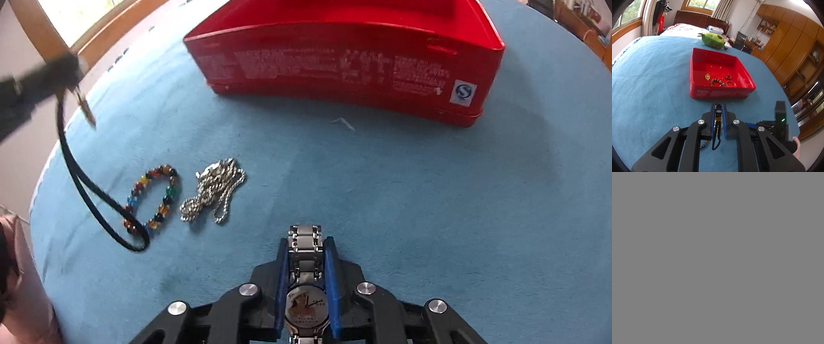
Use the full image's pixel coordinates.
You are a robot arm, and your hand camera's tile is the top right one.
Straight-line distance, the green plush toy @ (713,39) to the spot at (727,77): 31.2 cm.
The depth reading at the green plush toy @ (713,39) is 49.0 cm.
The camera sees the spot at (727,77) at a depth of 37.1 cm.
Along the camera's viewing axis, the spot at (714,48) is 53.7 cm out.
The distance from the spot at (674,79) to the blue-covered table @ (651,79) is 9.1 cm.
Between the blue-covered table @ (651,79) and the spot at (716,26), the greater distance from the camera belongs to the spot at (716,26).
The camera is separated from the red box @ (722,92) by 25.0 cm.
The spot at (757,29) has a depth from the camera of 233.2 cm.
